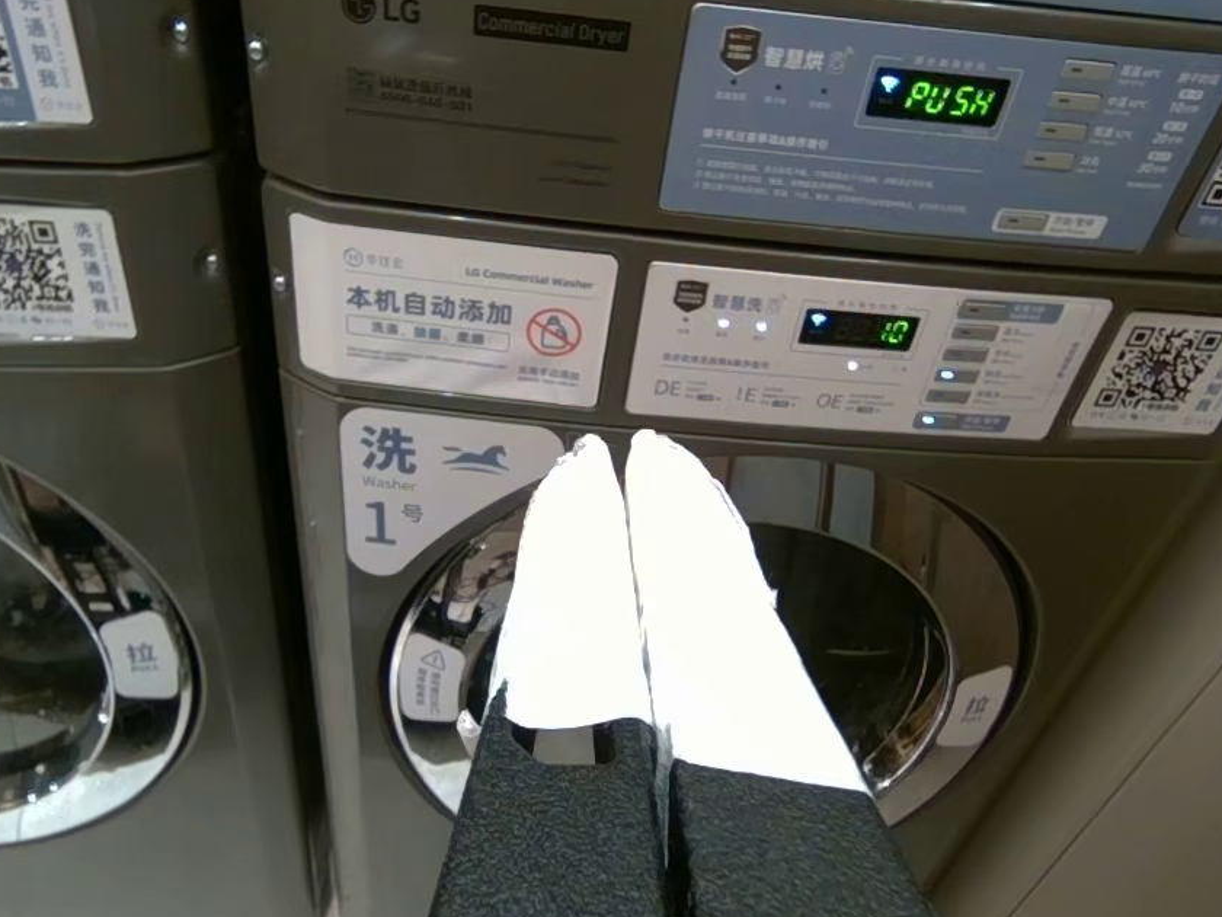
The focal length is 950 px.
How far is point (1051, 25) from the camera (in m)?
0.454
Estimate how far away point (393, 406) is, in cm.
61.1
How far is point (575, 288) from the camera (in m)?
0.549
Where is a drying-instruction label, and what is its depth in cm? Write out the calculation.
Pixel: (458, 316)
Edge pixels: (298, 294), (606, 334)
Size in the image = sqrt((606 - 298)^2 + (334 - 294)^2) = 311 px
Actual size: about 18.7 cm
Depth = focal length * actual size / size in the image = 950 * 18.7 / 311 = 57.1 cm
